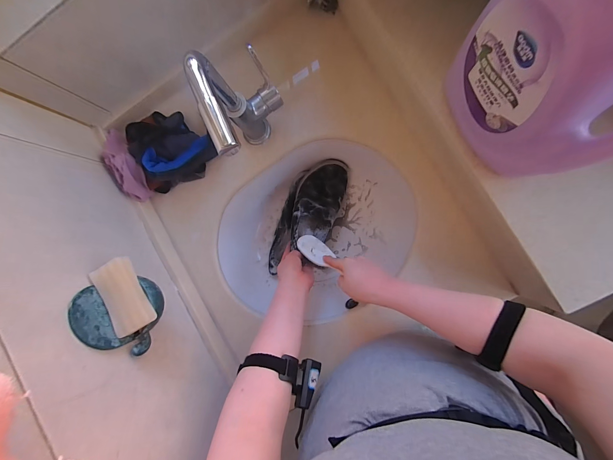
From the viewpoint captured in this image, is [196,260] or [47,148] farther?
[196,260]

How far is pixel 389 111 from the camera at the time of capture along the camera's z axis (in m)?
0.515

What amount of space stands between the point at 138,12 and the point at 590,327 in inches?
63.85

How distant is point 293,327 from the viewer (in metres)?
0.451

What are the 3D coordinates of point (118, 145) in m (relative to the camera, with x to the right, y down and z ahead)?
(-0.396, -0.177, 0.577)

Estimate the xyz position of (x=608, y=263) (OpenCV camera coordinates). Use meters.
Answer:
(0.420, 0.047, 0.380)

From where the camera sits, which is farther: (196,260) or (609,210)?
(196,260)

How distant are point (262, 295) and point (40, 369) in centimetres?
38.5

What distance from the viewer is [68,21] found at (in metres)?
0.387

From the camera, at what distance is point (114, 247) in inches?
18.56

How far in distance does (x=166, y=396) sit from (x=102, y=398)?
0.310 ft

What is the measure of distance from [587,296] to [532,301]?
0.265ft

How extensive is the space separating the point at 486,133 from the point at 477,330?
0.800ft

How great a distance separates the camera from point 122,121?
0.570 meters

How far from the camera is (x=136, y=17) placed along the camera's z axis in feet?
1.422

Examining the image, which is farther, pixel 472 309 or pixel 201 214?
pixel 201 214

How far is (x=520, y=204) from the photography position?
392 millimetres

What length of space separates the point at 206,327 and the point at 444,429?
438 mm

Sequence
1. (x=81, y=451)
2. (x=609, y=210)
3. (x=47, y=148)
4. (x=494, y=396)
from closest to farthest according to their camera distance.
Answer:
1. (x=81, y=451)
2. (x=494, y=396)
3. (x=609, y=210)
4. (x=47, y=148)

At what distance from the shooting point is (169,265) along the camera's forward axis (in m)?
0.550

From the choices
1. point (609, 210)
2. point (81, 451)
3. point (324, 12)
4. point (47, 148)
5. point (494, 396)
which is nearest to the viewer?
point (81, 451)

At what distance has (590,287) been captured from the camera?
377mm

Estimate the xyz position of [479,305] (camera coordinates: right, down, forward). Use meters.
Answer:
(0.201, 0.088, 0.318)
